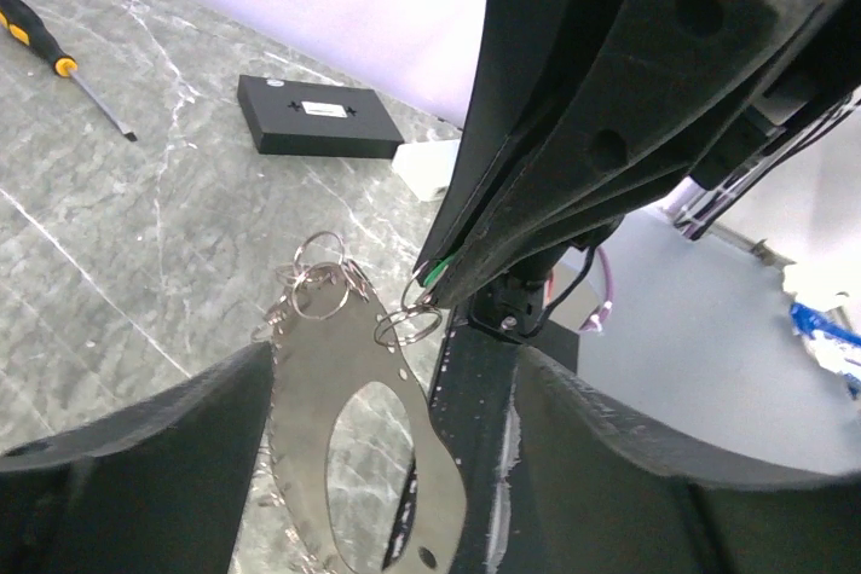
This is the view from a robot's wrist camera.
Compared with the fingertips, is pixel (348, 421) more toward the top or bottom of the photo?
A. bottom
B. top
A.
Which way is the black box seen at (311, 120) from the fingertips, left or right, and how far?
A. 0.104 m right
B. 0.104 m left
B.
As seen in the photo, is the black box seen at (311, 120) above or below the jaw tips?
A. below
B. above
B.
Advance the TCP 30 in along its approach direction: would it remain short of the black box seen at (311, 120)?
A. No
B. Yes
A.
